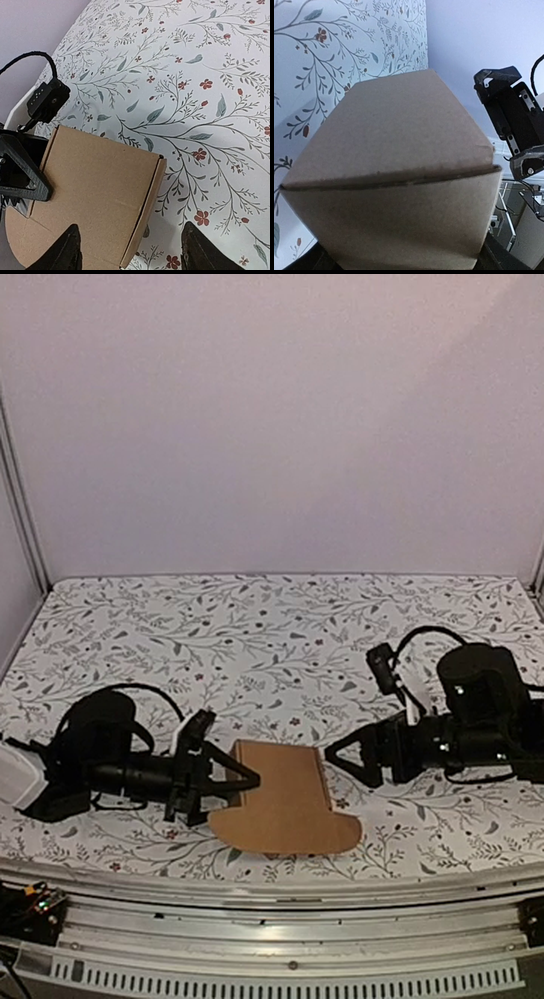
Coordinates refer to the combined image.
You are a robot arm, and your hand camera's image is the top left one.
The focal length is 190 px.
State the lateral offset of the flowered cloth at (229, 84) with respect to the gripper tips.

12.9 centimeters to the right.

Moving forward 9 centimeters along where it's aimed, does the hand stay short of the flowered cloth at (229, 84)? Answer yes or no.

Yes.

